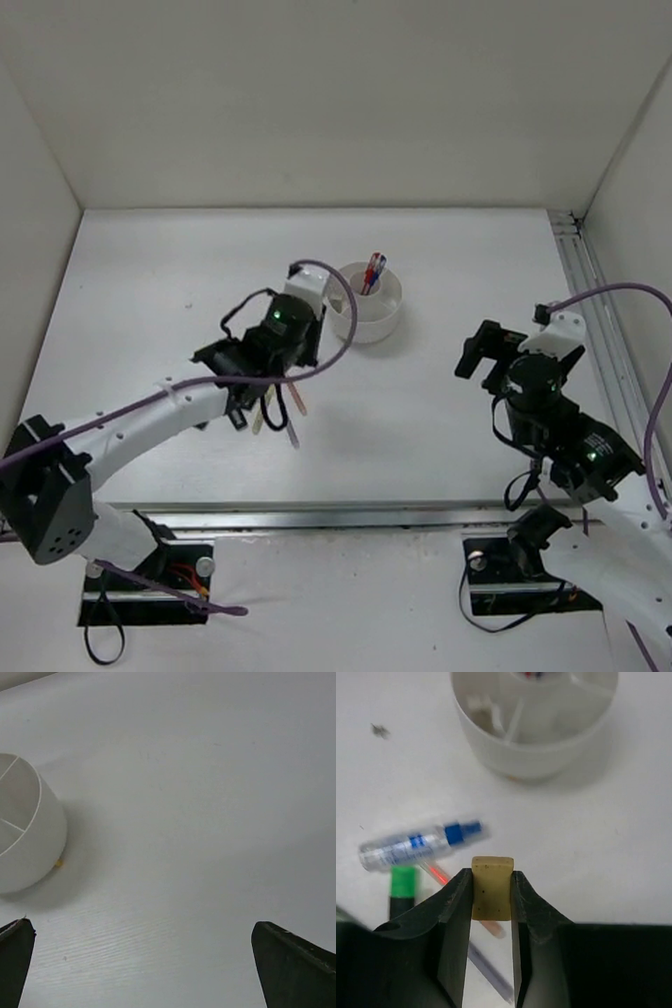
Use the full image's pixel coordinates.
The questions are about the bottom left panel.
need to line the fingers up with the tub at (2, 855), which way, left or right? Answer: left
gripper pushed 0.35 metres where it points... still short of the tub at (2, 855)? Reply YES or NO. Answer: NO
